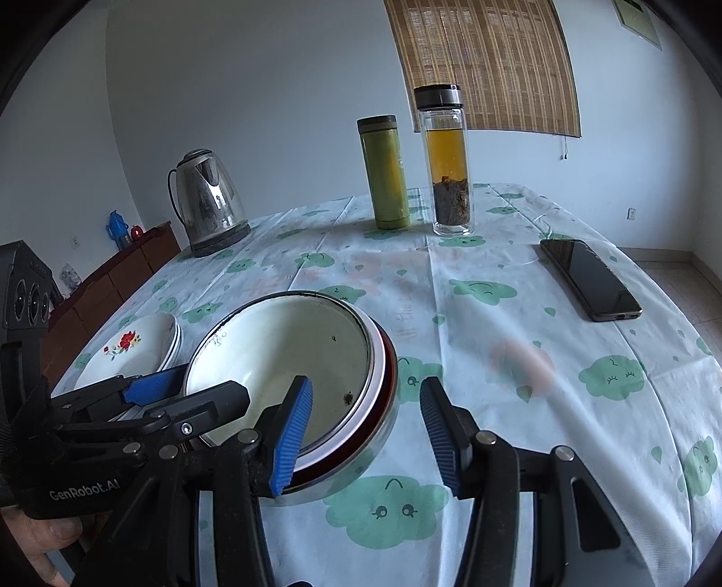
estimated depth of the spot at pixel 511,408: 0.147 m
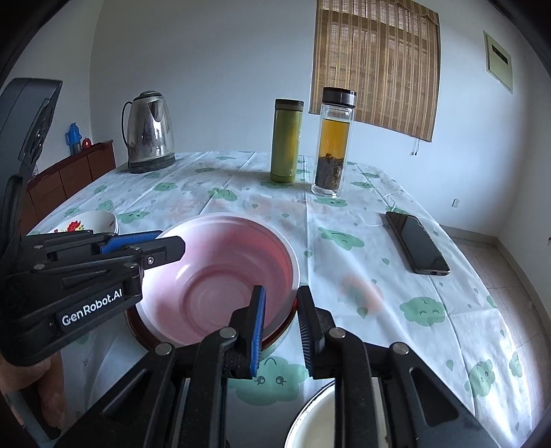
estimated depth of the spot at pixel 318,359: 0.069 m
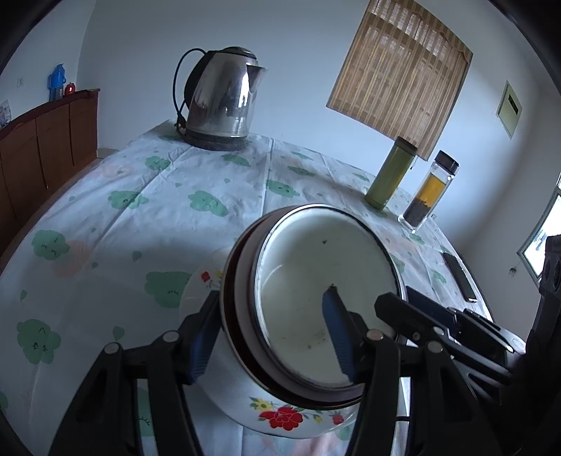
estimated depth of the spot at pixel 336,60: 1.169 m
